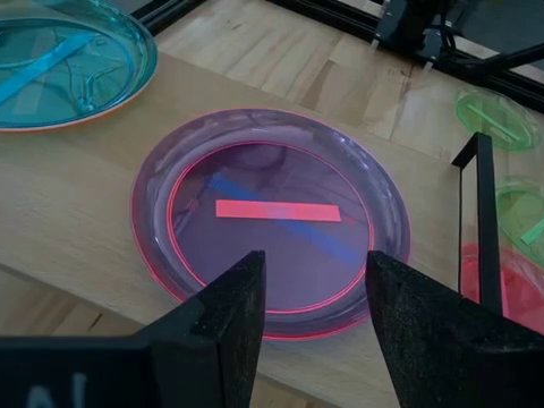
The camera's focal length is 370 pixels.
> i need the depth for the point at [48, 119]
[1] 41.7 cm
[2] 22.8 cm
[2]
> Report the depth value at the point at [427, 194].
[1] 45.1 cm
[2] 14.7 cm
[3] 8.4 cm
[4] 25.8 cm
[4]
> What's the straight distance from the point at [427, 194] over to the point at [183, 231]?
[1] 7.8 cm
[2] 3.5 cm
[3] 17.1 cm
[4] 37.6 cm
[3]
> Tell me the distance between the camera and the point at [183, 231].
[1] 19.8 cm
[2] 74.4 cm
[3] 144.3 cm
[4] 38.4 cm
[1]
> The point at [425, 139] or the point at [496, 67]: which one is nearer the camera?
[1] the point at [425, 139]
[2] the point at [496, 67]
[1]
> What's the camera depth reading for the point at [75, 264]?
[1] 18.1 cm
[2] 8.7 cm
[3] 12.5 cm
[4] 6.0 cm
[1]
